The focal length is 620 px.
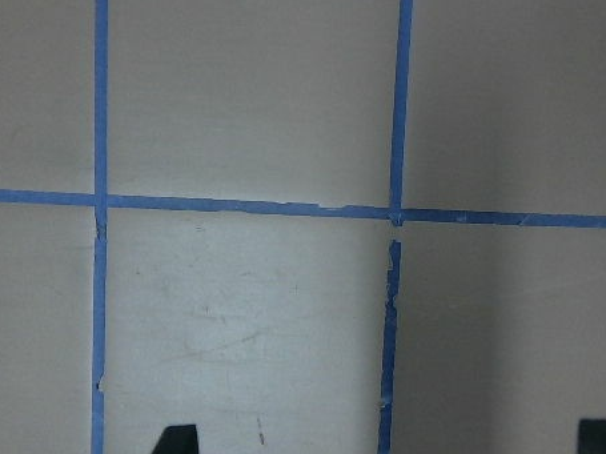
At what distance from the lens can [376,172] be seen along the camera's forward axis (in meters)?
0.49

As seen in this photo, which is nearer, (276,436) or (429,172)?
(429,172)

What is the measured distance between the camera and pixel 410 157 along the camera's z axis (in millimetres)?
489

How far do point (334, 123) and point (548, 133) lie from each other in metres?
0.17

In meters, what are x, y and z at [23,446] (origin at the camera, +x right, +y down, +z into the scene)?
(-0.235, 0.185, 0.537)

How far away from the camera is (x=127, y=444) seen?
1.743 feet

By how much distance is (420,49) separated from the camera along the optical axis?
47.8 centimetres

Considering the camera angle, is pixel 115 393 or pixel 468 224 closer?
pixel 468 224

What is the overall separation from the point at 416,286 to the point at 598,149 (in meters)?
0.18

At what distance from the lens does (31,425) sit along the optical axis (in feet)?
1.75

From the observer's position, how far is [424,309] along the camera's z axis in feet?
1.65

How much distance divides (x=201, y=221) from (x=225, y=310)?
76 mm

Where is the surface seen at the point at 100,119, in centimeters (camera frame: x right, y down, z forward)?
(-16.1, -8.6, 50.0)

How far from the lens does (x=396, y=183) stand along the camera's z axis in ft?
1.61

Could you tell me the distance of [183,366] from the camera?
0.52 meters

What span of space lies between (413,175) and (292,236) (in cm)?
10.9

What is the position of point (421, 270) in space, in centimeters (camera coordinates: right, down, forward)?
(9.6, 3.6, 49.9)

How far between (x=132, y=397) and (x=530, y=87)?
0.41 metres

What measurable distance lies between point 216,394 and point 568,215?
32.3 centimetres

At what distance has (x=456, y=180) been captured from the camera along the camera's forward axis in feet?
1.60

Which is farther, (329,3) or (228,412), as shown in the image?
(228,412)
